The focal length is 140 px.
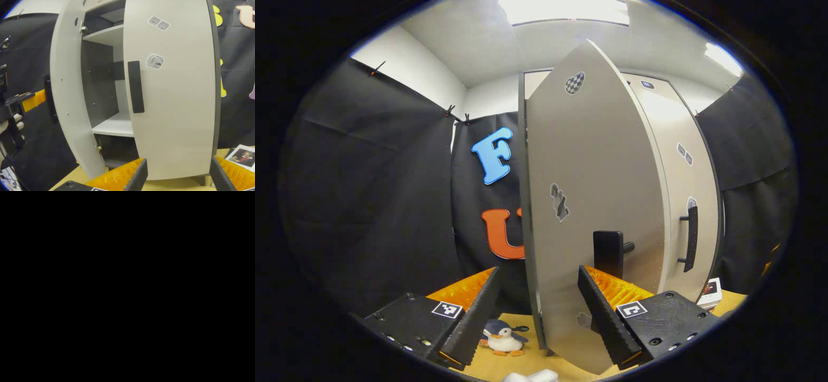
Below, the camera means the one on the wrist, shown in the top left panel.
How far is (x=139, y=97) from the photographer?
0.35 meters

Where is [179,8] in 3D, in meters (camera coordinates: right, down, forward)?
(0.122, -0.301, 0.310)

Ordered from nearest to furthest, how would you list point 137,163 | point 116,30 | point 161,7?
point 137,163, point 161,7, point 116,30

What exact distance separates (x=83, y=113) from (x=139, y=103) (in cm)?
27.9

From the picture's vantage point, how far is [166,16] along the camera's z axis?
1.049 ft

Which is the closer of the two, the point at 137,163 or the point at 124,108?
the point at 137,163

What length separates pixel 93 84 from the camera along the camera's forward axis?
1.953 ft

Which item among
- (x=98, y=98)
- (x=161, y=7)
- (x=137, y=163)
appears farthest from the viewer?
(x=98, y=98)

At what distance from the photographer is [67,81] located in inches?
17.57

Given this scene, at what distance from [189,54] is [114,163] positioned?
63.1cm

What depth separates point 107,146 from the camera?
662mm

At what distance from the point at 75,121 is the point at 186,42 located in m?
0.47

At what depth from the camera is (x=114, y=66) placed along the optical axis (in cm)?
70.9

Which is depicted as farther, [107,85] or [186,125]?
[107,85]

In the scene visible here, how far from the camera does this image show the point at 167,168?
40.2 centimetres

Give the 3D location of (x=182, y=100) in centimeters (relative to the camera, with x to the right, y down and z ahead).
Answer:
(15.0, 1.4, 35.4)

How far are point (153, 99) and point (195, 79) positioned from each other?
133mm

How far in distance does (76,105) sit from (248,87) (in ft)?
3.41

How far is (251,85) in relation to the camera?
655 millimetres

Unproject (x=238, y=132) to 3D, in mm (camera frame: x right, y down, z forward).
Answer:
(832, 319, 745)

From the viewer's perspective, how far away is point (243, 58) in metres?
0.66

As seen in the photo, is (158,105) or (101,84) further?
(101,84)

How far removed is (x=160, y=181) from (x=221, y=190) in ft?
2.15
